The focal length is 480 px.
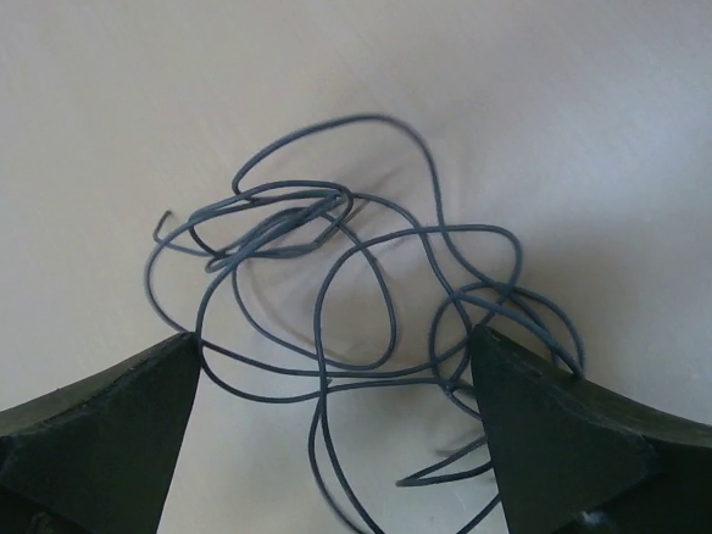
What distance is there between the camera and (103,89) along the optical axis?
220mm

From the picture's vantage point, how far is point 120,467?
0.313 ft

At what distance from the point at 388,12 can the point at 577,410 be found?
14.0 centimetres

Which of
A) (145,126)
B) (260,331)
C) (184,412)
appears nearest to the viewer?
(184,412)

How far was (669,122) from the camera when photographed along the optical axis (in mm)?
133

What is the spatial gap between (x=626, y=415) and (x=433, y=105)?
0.370 ft

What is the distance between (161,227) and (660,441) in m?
0.20

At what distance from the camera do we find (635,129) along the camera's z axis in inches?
5.36

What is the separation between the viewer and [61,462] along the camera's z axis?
0.08m

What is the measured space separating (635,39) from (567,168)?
0.04m

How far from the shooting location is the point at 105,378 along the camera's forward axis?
0.10m

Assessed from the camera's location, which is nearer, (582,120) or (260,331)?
(582,120)

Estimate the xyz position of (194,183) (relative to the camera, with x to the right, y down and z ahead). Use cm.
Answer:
(-6.7, -3.5, 20.1)

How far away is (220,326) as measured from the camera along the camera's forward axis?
199 mm

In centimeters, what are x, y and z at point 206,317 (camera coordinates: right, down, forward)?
(-6.3, 2.1, 20.1)

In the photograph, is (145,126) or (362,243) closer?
(362,243)

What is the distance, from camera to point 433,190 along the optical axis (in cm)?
16.0

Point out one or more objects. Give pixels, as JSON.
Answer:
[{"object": "dark grey cable", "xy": [349, 313]}]
